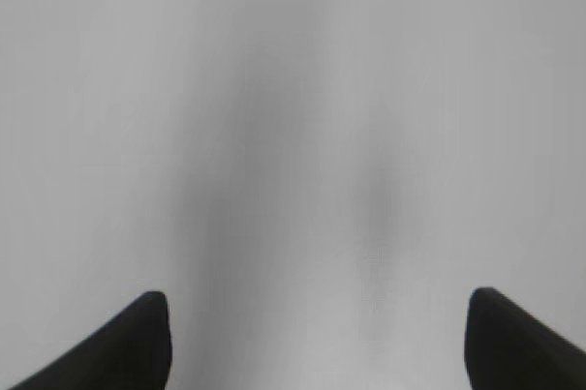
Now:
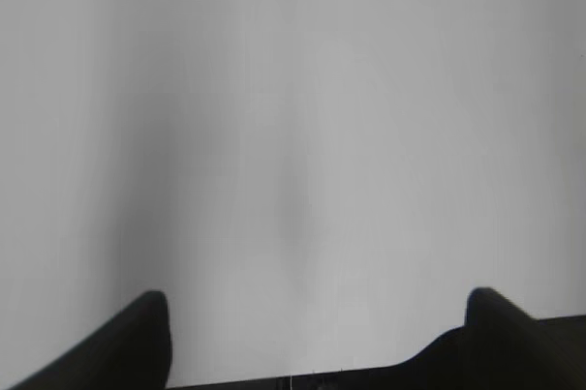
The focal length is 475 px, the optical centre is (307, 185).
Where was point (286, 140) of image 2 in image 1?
out of view
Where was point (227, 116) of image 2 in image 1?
out of view
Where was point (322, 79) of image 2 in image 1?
out of view
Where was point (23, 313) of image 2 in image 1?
out of view
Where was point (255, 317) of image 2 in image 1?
out of view
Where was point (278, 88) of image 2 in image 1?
out of view
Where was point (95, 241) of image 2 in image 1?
out of view
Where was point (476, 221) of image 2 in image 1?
out of view
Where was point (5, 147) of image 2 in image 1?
out of view
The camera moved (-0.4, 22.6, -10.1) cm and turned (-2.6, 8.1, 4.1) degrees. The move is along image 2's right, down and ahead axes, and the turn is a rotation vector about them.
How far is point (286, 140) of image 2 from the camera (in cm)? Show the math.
Same point in image 1: out of view, so can't triangulate
Depth ≈ 36.4 cm
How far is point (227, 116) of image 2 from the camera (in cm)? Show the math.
Same point in image 1: out of view, so can't triangulate
Depth ≈ 36.4 cm
